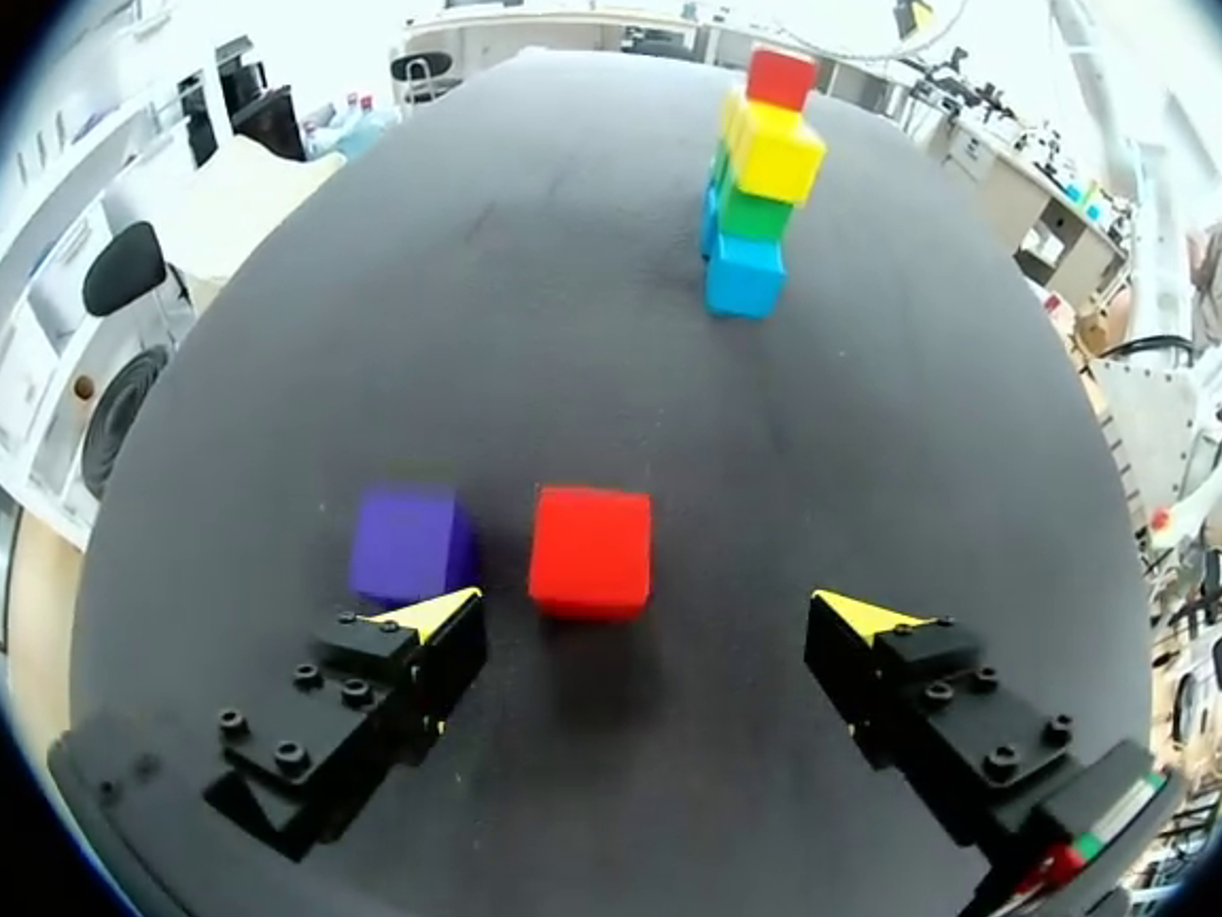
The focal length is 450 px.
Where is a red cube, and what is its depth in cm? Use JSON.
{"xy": [592, 531], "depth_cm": 11.7}
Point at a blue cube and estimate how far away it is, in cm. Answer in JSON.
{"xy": [743, 285], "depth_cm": 19.6}
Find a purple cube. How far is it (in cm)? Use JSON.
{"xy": [414, 531], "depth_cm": 10.9}
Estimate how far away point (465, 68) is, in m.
2.286
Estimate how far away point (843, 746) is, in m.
0.112
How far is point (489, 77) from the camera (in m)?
0.440
